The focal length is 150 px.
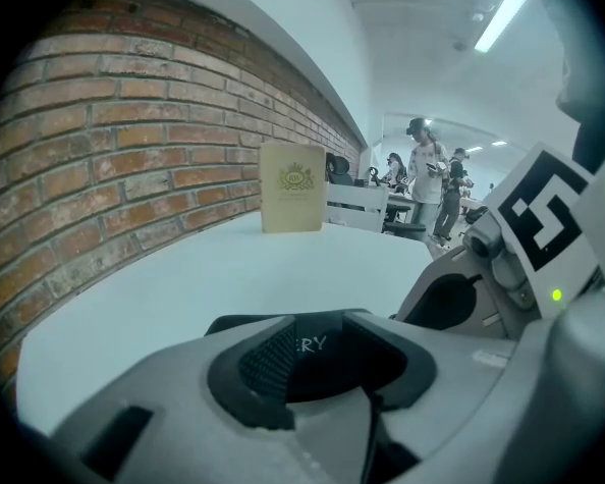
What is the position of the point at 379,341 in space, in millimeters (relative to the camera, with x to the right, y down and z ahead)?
(37, 49, 62)

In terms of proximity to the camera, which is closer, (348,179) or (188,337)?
(188,337)

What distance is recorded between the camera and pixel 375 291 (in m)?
0.218

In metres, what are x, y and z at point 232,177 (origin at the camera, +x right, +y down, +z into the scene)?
(-0.237, -0.215, 0.478)

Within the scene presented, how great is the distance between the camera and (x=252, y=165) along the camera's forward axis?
534 mm

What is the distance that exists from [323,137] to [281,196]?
929 millimetres

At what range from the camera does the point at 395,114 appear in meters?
1.930

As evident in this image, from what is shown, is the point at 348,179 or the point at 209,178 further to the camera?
the point at 348,179

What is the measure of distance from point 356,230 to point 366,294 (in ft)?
0.849

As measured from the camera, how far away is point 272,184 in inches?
14.04

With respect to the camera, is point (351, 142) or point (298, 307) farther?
point (351, 142)

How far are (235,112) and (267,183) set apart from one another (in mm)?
319

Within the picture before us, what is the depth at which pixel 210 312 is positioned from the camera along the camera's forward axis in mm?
181

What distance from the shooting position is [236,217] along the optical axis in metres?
0.534

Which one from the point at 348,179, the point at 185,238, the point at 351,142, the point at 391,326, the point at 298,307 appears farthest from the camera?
the point at 351,142

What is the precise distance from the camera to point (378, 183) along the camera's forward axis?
2396 mm

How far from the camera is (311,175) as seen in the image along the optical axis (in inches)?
14.17

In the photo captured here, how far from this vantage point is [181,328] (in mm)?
152

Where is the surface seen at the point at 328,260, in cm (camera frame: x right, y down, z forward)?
(5.1, 3.6, 29.8)

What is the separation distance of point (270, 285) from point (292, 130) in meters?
0.776

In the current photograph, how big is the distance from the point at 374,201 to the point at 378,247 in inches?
19.50

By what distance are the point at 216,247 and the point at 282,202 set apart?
19.2 centimetres

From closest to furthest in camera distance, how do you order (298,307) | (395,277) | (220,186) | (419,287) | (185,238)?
1. (419,287)
2. (298,307)
3. (395,277)
4. (185,238)
5. (220,186)
